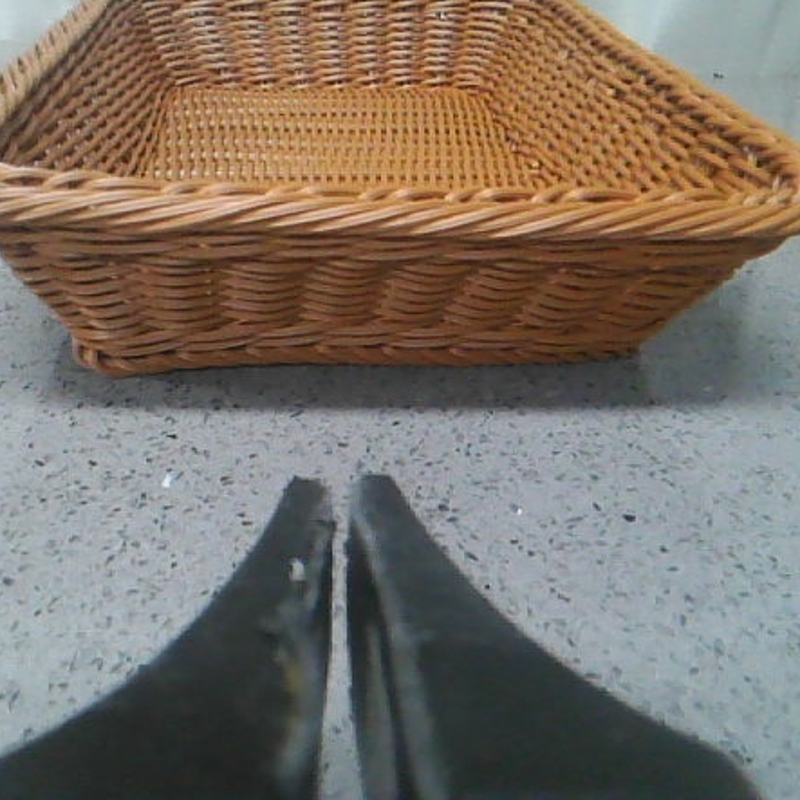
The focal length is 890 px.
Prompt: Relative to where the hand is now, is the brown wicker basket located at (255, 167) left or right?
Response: Left

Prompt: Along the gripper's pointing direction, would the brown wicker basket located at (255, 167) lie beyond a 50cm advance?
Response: No

